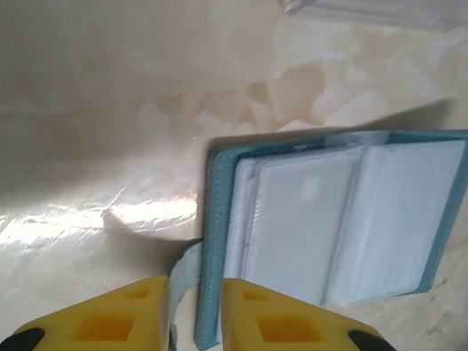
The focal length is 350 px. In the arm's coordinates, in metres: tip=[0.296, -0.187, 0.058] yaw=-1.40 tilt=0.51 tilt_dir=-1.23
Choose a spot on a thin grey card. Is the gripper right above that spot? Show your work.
Thin grey card: pixel (183, 265)
Where the gripper would land: (139, 220)
Error right in the picture ≈ 0.018 m
Error up in the picture ≈ -0.025 m
Picture right, in the arm's axes = (cos(yaw), sin(yaw)) = (cos(-1.40), sin(-1.40)) = (0.170, -0.985)
Picture up, in the arm's axes = (-sin(yaw), cos(yaw)) = (0.985, 0.170)
Move = error right × picture right + error up × picture up = 0.018 × (0.170, -0.985) + (-0.025) × (0.985, 0.170) = (-0.022, -0.022) m
Goal = tip + move = (0.296, -0.187) + (-0.022, -0.022) = (0.274, -0.209) m
Length of the move = √((-0.022)² + (-0.022)²) = 0.031 m
Lined up (within 0.02 m)? 0.031 ≥ 0.02, so no
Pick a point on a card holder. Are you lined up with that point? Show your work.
Card holder: pixel (315, 218)
Where the gripper would land: (139, 220)
Error right in the picture ≈ 0.082 m
Error up in the picture ≈ -0.015 m
Picture right, in the arm's axes = (cos(yaw), sin(yaw)) = (cos(-1.40), sin(-1.40)) = (0.170, -0.985)
Picture up, in the arm's axes = (-sin(yaw), cos(yaw)) = (0.985, 0.170)
Move = error right × picture right + error up × picture up = 0.082 × (0.170, -0.985) + (-0.015) × (0.985, 0.170) = (-0.001, -0.083) m
Goal = tip + move = (0.296, -0.187) + (-0.001, -0.083) = (0.295, -0.270) m
Length of the move = √((-0.001)² + (-0.083)²) = 0.083 m
Lined up (within 0.02 m)? 0.083 ≥ 0.02, so no
